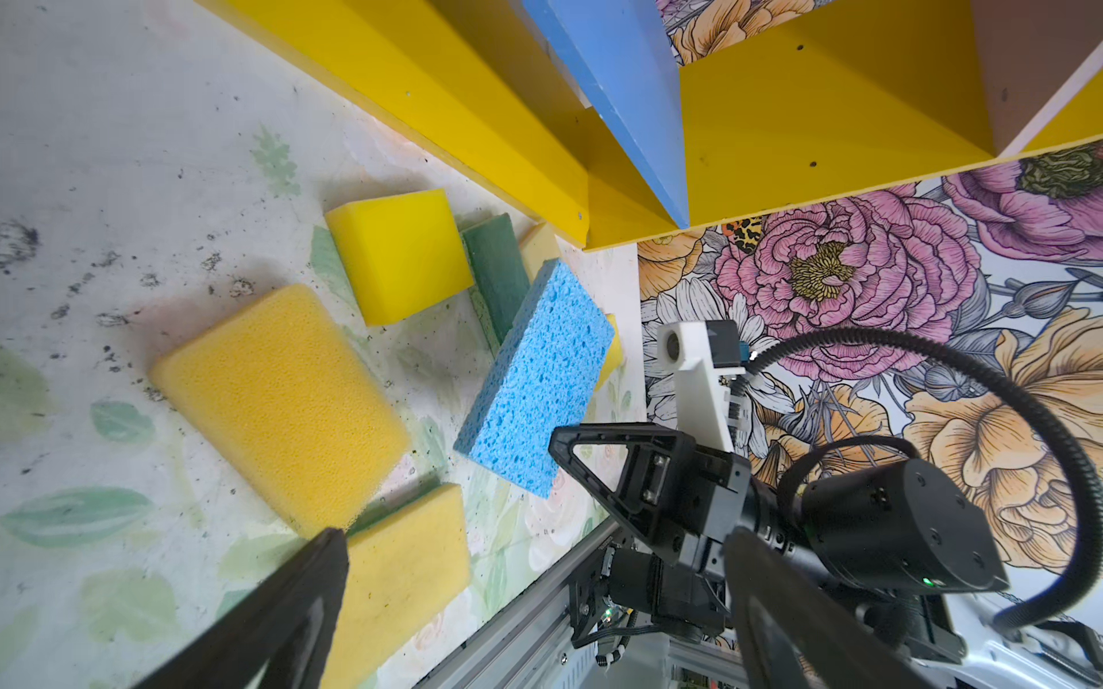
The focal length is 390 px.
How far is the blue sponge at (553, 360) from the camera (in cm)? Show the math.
True size ≈ 12.1 cm
Opposite edges: (498, 474), (587, 293)
Size in pixels = √((587 − 498)² + (474 − 293)²) = 202 px
Depth = focal length × true size / size in pixels = 390 × 12.1 / 202 = 23.4 cm
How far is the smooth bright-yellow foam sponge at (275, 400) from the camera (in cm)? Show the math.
True size ≈ 11.2 cm
Opposite edges: (223, 322), (355, 517)
Size in pixels = √((355 − 223)² + (517 − 322)²) = 235 px
Depth = focal length × true size / size in pixels = 390 × 11.2 / 235 = 18.6 cm
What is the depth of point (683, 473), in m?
0.241
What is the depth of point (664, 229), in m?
0.485
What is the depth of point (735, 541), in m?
0.097
